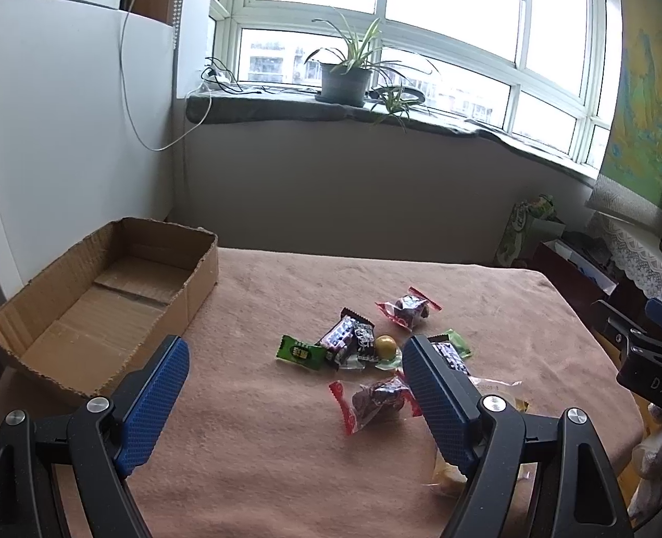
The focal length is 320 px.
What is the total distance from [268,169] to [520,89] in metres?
1.64

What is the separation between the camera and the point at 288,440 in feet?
0.78

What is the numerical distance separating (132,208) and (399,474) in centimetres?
64.5

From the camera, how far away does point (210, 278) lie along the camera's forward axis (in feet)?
1.19

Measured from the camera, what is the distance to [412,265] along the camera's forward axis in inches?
20.07

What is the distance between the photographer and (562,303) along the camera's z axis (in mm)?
474

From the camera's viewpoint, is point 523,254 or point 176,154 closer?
point 176,154

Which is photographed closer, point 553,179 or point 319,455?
point 319,455

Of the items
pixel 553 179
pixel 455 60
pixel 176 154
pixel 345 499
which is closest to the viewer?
pixel 345 499

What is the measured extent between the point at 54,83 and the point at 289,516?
1.710ft

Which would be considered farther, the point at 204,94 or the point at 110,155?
the point at 204,94

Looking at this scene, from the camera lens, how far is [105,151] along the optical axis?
413 mm

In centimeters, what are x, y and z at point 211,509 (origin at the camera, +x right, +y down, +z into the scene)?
(-8.0, 17.6, 17.2)

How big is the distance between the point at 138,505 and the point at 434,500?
22.8cm

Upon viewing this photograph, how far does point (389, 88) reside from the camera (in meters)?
0.71

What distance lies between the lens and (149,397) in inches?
2.99

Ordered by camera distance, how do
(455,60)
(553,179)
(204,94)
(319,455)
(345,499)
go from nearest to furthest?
(345,499)
(319,455)
(204,94)
(553,179)
(455,60)

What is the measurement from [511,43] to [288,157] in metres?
1.64

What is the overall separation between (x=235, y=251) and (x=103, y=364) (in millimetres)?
257

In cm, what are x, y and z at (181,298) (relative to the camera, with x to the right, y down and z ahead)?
(-14.2, 3.0, 28.2)

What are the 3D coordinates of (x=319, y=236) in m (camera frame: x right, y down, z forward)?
(-0.035, -0.095, 0.944)

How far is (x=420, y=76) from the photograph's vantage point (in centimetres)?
139.8

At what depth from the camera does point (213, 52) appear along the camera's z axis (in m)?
1.14
